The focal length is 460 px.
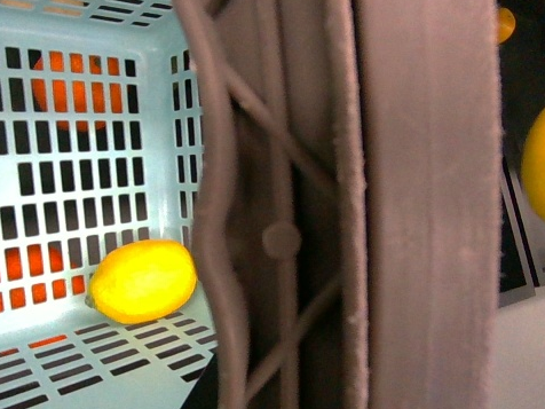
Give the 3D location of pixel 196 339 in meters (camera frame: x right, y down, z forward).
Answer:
(-0.049, 0.087, 0.291)

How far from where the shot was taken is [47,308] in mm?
299

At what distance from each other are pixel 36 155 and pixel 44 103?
3.4 cm

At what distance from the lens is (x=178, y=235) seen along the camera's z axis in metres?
0.339

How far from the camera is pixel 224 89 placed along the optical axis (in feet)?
0.235

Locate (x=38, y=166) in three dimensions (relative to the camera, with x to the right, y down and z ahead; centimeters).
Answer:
(-15.7, -2.5, 29.6)

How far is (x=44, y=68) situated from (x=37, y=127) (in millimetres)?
39

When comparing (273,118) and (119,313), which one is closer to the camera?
(273,118)

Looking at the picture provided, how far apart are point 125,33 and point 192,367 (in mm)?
232

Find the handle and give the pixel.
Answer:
(360,227)

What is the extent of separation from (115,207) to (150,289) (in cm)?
6.9

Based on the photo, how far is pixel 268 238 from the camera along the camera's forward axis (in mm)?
73

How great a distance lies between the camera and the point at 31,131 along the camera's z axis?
0.290 meters

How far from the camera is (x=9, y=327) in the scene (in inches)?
11.21

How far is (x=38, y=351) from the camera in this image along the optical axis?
0.274 metres

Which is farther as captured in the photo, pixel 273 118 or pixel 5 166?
pixel 5 166

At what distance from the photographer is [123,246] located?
309 mm
